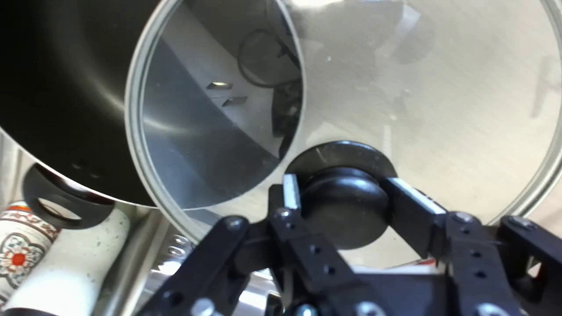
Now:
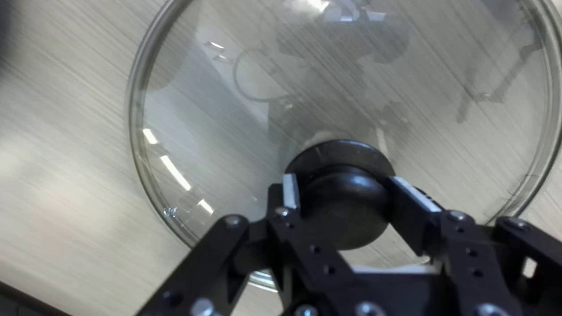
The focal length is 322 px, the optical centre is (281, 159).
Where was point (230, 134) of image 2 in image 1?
[395, 125]
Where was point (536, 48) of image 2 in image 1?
out of view
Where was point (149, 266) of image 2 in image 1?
hidden
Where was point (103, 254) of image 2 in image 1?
hidden
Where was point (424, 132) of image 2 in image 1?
[516, 108]
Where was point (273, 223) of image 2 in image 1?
on the gripper
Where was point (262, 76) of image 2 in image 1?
[418, 93]
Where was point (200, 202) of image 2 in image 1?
hidden
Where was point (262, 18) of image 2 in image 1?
[422, 65]
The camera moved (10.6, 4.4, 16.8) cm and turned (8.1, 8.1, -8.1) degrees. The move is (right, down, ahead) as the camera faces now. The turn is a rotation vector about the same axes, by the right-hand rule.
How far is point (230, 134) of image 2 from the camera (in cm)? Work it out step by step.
Same point in image 1: (395, 125)
Lens distortion: small
Without the rotation = (395, 125) rotated by (-8.1, -8.1, 8.1) degrees = (346, 184)
Shift in x = 346 − 230 = 116 px
Pixels from centre = 346 − 281 = 65 px
Depth = (focal length × move right − pixels from centre × move ahead) ÷ shift = (322 × 10.6 − 65 × 16.8) ÷ 116 = (3413.2 − 1092) ÷ 116 = 2321.2 ÷ 116 = 20.0 cm
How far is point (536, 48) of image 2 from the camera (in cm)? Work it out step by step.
Same point in image 1: out of view, so can't triangulate
Depth by eye ≈ 16.6 cm
